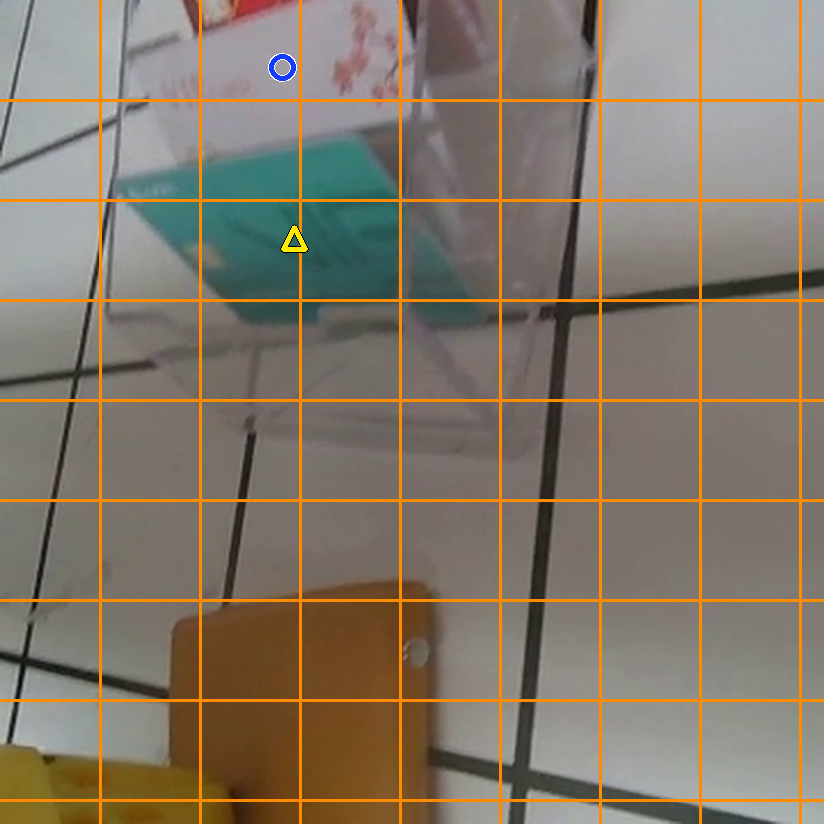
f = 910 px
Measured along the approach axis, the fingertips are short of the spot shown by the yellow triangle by 5 in.
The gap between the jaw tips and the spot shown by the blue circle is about 6 in.
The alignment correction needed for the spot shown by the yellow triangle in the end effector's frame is 2 in left and 1 in up.
